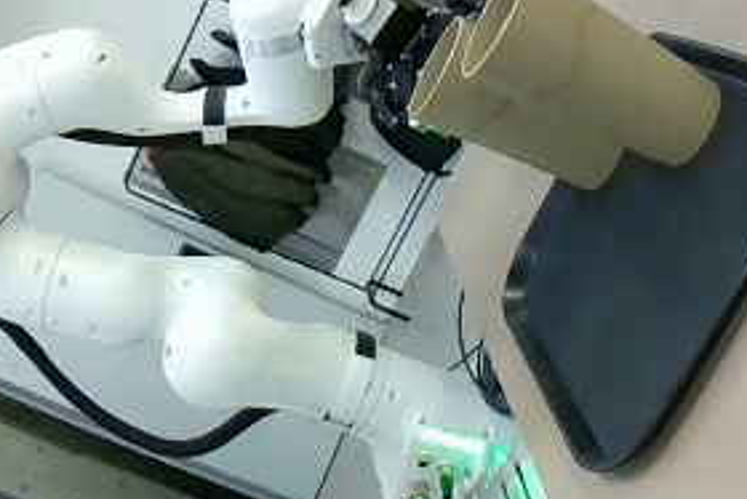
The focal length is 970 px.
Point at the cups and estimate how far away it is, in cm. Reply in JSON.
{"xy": [590, 81], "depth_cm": 58.5}
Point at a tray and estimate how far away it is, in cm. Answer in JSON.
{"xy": [657, 257], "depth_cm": 61.6}
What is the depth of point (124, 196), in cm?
439.9
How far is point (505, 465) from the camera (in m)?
1.05
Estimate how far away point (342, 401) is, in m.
1.06
